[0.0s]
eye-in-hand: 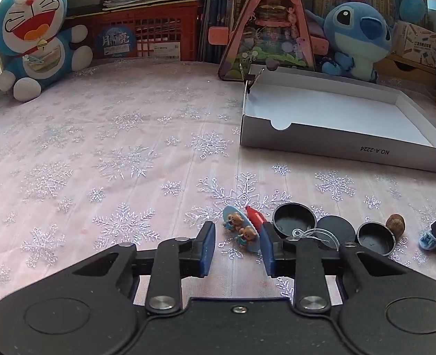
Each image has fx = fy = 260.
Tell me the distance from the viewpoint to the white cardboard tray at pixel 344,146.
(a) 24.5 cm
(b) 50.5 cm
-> a
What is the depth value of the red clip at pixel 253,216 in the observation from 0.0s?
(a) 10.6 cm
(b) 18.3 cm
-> b
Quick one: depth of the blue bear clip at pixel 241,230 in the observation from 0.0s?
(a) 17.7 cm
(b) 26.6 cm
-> a
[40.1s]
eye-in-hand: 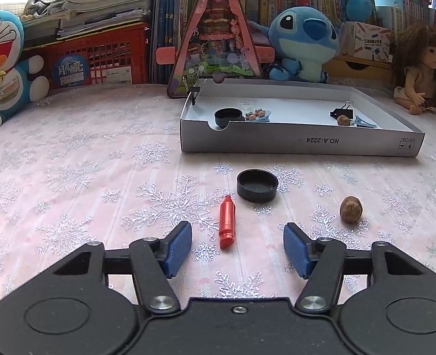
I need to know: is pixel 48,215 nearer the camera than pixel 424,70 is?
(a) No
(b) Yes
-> b
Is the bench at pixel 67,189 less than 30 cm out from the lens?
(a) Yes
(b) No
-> a
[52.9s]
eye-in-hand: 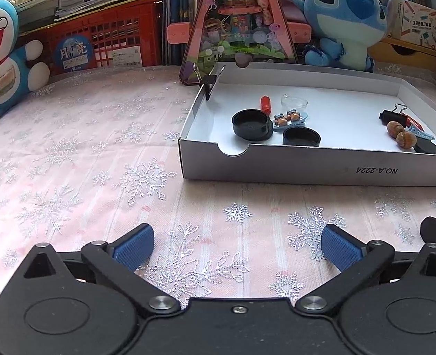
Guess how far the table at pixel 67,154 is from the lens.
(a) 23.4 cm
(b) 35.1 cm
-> a
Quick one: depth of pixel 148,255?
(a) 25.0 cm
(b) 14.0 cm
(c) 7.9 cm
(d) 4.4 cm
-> b
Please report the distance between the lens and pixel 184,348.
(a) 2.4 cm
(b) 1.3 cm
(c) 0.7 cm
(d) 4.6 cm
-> d
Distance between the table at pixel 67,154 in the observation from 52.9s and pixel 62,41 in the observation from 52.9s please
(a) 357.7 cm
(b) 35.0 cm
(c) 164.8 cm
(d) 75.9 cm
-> b
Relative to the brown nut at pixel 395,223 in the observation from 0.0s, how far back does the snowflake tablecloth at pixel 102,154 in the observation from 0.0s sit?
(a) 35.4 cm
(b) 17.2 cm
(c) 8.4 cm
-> c
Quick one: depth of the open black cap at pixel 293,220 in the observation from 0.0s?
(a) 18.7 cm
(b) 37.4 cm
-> a
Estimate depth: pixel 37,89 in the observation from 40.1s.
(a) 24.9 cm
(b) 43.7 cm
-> b
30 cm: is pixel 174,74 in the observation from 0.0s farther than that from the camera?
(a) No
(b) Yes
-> b
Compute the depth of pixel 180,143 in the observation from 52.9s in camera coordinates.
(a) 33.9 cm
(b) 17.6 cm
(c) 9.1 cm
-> b
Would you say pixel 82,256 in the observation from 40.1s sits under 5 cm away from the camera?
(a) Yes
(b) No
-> b
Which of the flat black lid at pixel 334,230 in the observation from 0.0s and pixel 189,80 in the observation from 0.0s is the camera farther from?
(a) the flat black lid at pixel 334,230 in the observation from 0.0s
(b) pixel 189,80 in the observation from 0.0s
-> b
